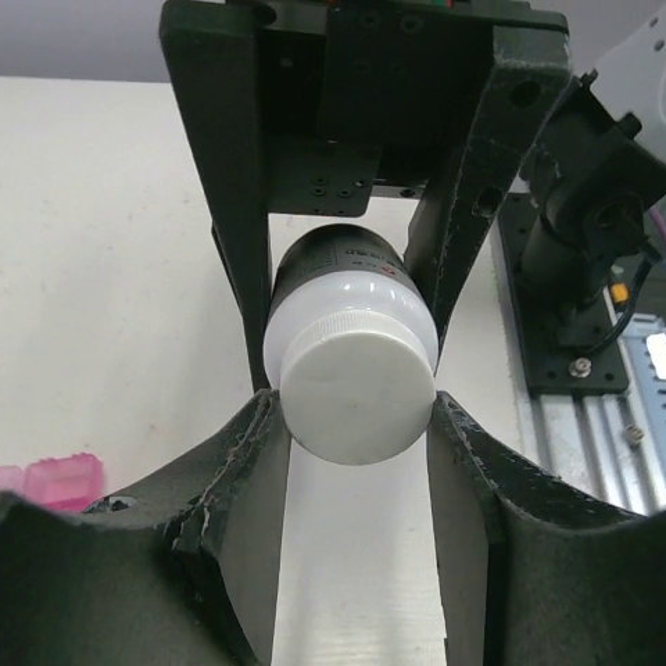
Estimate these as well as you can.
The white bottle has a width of 0.048 meters.
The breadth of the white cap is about 0.037 meters.
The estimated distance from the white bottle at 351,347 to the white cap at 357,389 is 0.011 meters.
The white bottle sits 0.128 meters from the camera.
